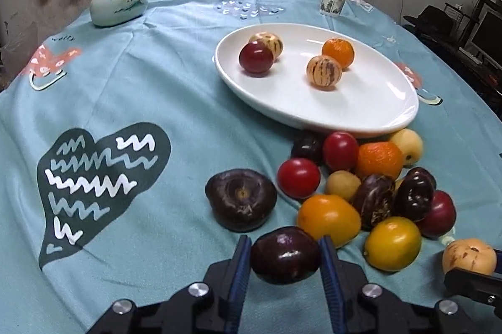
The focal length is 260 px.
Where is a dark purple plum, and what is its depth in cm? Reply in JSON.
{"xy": [285, 255], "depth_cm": 11.1}
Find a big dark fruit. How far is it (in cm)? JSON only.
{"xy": [241, 199], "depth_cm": 17.0}
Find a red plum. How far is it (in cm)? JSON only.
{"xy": [256, 58], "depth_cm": 27.0}
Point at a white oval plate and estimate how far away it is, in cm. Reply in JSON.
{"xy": [368, 107], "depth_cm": 29.4}
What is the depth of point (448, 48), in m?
0.940
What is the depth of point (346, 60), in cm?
32.4
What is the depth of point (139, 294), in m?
0.132
